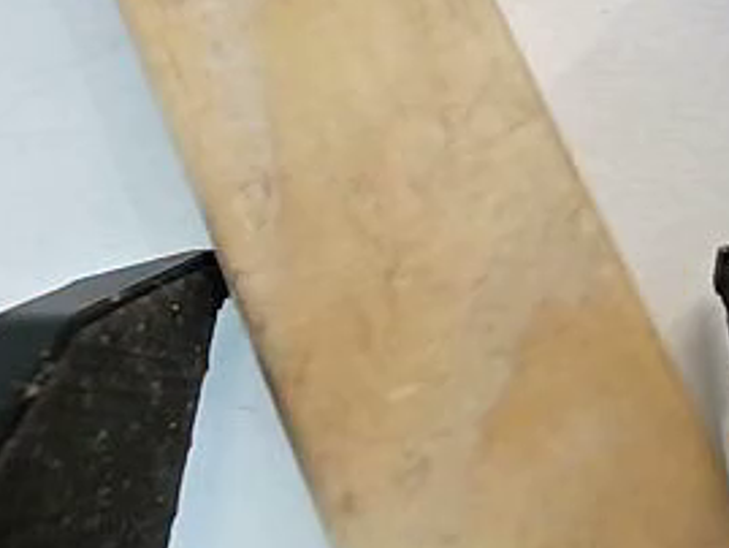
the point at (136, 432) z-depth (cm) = 8.2
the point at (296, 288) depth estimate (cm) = 9.0
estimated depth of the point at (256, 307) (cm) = 9.1
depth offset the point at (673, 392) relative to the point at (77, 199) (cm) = -3.3
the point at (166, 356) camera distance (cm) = 8.7
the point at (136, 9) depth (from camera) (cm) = 9.8
